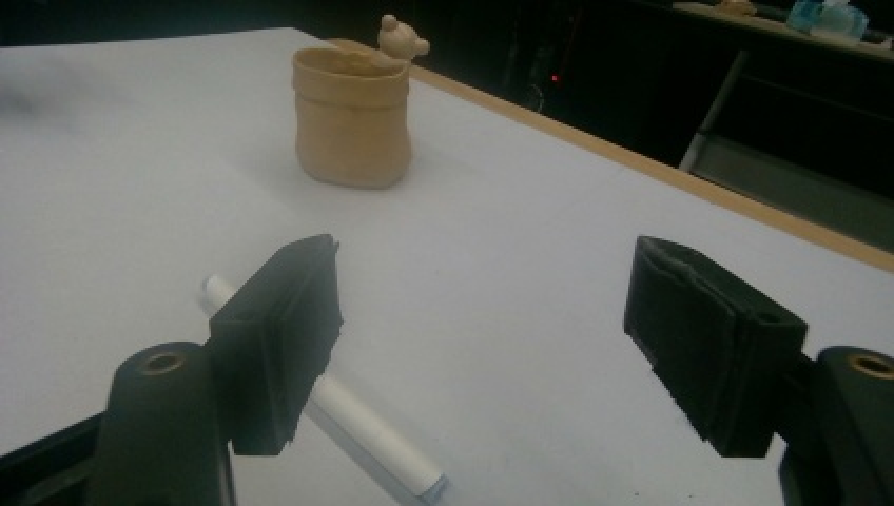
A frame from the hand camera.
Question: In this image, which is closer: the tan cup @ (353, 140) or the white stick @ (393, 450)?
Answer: the white stick

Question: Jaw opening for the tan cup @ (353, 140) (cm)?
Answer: 7.1 centimeters

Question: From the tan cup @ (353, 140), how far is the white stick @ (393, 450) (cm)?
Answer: 20.7 centimeters

